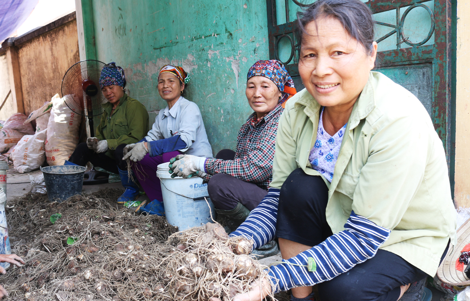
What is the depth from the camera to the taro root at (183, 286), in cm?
118.3
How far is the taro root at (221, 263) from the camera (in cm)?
118.0
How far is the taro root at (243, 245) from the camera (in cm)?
127.8
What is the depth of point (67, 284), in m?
1.994
